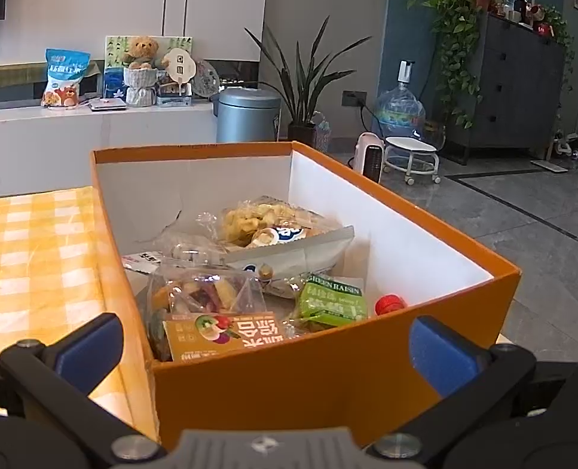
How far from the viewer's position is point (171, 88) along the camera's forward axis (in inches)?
70.13

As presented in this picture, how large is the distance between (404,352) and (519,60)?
2.998 metres

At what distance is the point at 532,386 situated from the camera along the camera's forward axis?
0.078 metres

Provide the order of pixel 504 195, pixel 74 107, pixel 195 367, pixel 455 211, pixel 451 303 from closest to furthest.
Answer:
1. pixel 195 367
2. pixel 451 303
3. pixel 74 107
4. pixel 455 211
5. pixel 504 195

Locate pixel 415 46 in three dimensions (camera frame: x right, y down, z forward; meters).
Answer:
(0.761, -1.102, 2.427)

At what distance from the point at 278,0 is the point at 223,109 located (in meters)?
0.756

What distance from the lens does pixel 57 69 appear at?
5.133 ft

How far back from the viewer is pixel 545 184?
251.2cm

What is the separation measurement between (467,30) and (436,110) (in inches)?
21.84

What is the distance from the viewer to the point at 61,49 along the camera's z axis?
5.122 feet

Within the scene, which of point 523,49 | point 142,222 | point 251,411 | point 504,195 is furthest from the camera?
point 523,49

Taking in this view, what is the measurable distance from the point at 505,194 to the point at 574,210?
43.3cm

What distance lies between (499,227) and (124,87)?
168.7cm

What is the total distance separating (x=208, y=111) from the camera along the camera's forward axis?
68.95 inches

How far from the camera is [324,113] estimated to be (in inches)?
92.64

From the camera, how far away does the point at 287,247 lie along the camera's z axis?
1.130 feet

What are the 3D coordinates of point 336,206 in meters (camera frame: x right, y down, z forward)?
(0.043, -0.025, 0.407)

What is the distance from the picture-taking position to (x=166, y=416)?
0.151m

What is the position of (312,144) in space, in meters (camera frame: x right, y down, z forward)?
(0.116, -0.432, 2.135)

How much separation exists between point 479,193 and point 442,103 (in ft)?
2.517

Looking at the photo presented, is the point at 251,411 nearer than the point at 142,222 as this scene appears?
Yes

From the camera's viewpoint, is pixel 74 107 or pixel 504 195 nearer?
pixel 74 107

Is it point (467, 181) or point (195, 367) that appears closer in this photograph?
point (195, 367)
